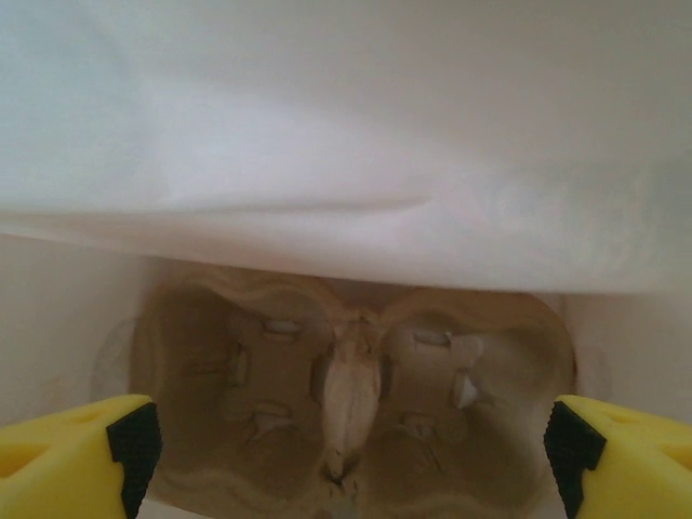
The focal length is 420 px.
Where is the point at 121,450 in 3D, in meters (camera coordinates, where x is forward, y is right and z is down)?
(0.080, -0.044, 0.037)

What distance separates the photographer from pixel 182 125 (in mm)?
252

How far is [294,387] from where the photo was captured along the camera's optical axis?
22.9 centimetres

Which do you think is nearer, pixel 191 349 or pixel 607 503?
pixel 607 503

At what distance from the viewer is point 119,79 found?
0.858 feet

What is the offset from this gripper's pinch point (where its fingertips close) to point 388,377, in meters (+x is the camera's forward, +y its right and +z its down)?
(0.134, 0.020, 0.030)

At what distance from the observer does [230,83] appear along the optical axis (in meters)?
0.249

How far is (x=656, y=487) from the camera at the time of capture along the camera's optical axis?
0.061m

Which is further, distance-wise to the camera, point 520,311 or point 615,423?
point 520,311

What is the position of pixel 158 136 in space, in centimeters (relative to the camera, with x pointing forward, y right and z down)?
(25.2, -11.5, -7.1)

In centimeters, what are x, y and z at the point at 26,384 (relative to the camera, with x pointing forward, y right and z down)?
(23.6, -18.3, 7.2)

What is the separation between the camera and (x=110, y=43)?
26.3 cm

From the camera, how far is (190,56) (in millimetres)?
256

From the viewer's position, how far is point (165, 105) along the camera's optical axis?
25.6 centimetres

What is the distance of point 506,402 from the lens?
8.57 inches

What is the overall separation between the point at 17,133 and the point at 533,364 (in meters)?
0.329

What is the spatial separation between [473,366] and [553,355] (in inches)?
1.61

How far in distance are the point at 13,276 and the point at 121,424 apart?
22.6cm

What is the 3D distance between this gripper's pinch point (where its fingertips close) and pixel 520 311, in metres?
0.157

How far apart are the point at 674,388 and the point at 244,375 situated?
234mm

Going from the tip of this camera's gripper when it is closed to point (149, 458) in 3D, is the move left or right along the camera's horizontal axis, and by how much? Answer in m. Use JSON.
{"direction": "left", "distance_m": 0.044}

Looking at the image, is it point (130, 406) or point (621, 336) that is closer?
point (130, 406)

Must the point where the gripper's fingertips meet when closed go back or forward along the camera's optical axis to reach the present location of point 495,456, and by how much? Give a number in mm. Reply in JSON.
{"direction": "forward", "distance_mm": 119}

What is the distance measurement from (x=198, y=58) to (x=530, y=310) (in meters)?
0.242

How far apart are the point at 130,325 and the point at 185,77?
0.152 meters
